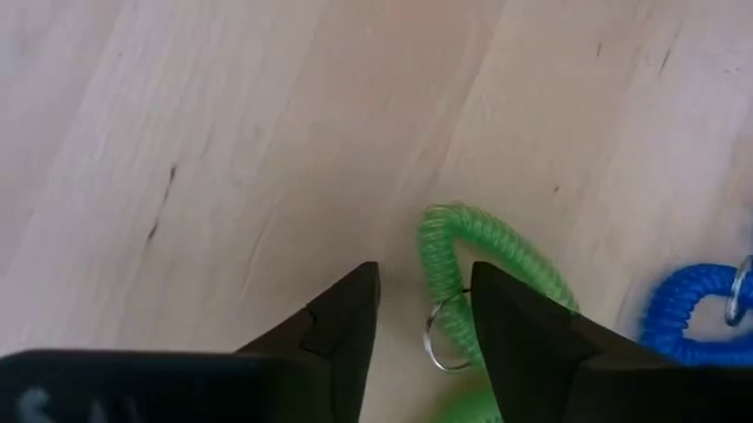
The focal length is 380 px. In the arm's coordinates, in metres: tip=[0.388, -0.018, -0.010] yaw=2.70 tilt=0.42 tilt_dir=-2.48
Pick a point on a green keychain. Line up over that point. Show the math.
Green keychain: at (440, 254)
Spot straight below the gripper: (415, 281)
Gap right in the picture ≈ 0.004 m
Gap up in the picture ≈ 0.008 m
Picture right, in the arm's axes = (cos(yaw), sin(yaw)) = (cos(2.70), sin(2.70)) = (-0.904, 0.427)
Picture up, in the arm's axes = (-sin(yaw), cos(yaw)) = (-0.427, -0.904)
Move = gap right × picture right + gap up × picture up = 0.004 × (-0.904, 0.427) + 0.008 × (-0.427, -0.904) = (-0.007, -0.006) m
Target = tip + move = (0.388, -0.018) + (-0.007, -0.006) = (0.381, -0.024) m
Length of the move = √((-0.007)² + (-0.006)²) = 0.009 m
Lined up already (within 0.02 m)? 0.009 < 0.02, so yes
